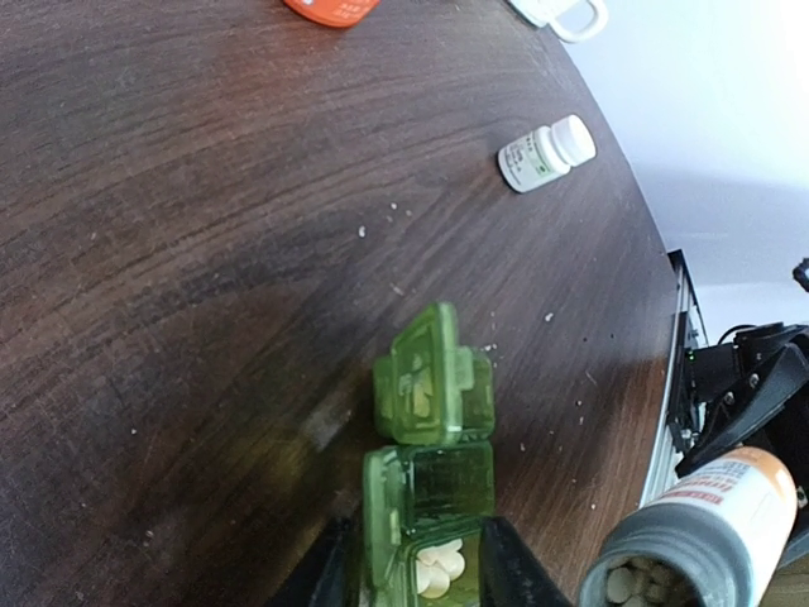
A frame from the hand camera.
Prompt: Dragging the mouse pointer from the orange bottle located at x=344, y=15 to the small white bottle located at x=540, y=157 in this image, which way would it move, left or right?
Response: Right

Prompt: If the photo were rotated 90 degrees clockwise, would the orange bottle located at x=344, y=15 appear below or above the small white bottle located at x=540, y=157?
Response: Above

